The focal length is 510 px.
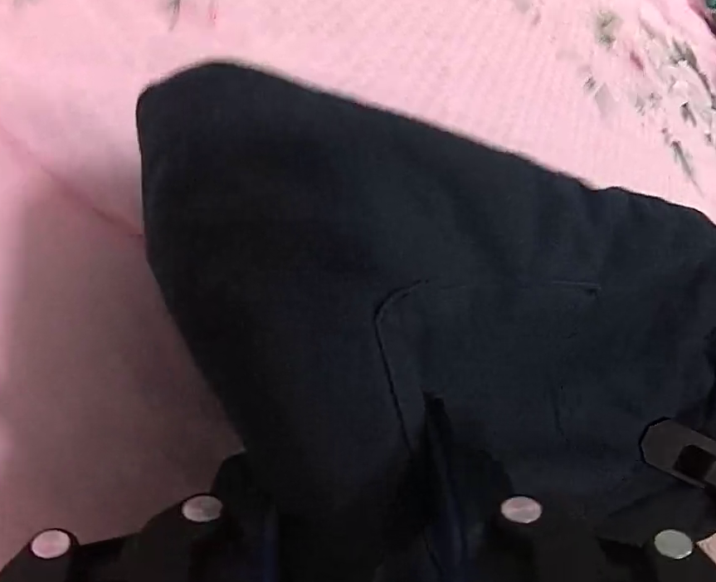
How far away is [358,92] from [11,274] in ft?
0.516

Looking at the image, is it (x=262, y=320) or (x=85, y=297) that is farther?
(x=85, y=297)

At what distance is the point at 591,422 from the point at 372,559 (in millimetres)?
96

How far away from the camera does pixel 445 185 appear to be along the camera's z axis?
135 millimetres

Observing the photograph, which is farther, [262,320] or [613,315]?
[613,315]

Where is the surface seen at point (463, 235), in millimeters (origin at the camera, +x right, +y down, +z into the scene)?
(28, -15, 134)

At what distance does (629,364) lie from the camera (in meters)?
0.165

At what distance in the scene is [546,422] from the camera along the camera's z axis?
14.7cm

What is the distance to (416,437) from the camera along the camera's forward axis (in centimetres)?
10.9

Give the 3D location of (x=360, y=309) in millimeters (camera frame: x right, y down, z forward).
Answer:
(1, 4, 117)

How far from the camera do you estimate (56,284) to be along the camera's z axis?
0.137 meters

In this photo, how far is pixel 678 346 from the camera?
0.174 metres

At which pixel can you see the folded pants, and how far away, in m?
(442,287), 0.130 m

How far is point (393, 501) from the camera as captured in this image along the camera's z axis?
101mm

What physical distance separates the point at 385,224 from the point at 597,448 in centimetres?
10.7

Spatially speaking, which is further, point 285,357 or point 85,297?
point 85,297

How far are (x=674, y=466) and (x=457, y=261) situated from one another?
119 millimetres

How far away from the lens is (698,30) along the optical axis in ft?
1.556
